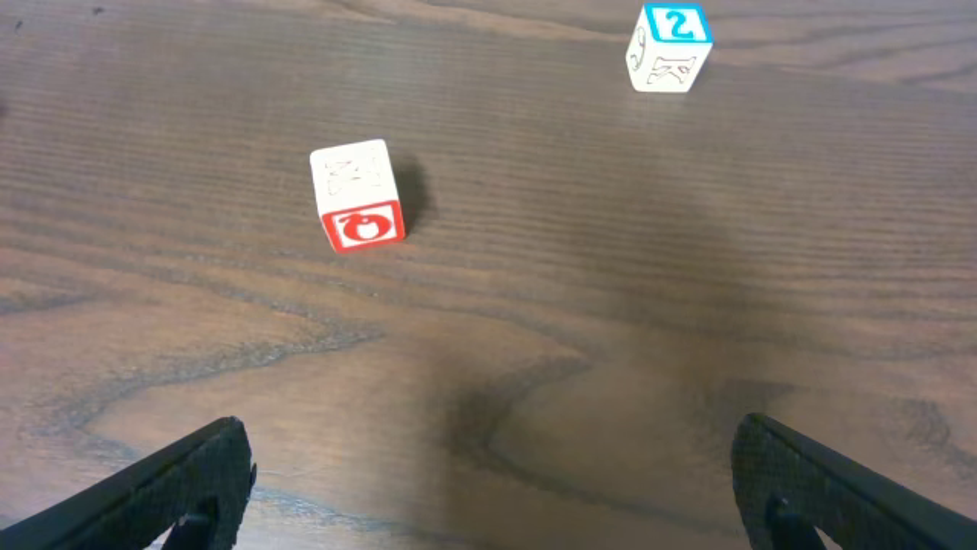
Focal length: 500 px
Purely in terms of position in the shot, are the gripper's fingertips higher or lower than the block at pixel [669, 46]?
In the shot, the gripper's fingertips appear lower than the block at pixel [669, 46].
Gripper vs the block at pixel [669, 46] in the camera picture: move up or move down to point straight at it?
Judging by the wrist camera, the tool tip reaches alignment with the block at pixel [669, 46] by moving up.
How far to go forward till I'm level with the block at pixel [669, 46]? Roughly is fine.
Projected onto the approach axis, the distance from the fingertips to the block at pixel [669, 46] comes to 184 mm.
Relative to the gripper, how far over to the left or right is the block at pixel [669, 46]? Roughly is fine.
The off-center distance of the block at pixel [669, 46] from the gripper centerline is 86 mm right.
